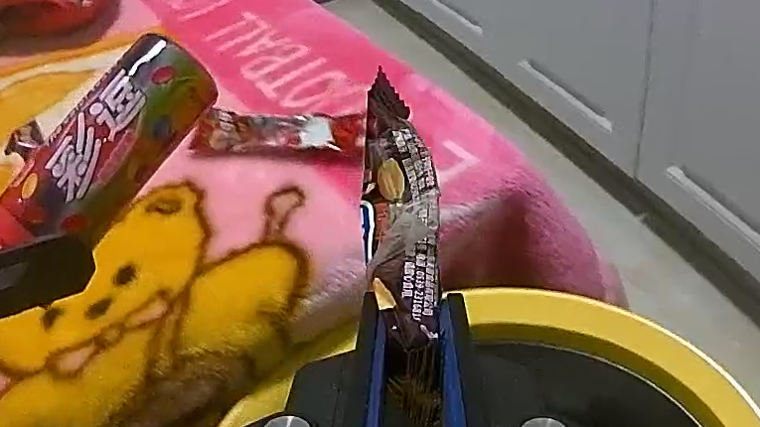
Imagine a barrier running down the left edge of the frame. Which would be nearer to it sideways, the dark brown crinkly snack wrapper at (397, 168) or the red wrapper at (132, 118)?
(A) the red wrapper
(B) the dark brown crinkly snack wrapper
A
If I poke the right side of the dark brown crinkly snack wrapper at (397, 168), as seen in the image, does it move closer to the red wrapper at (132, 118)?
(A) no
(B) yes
B
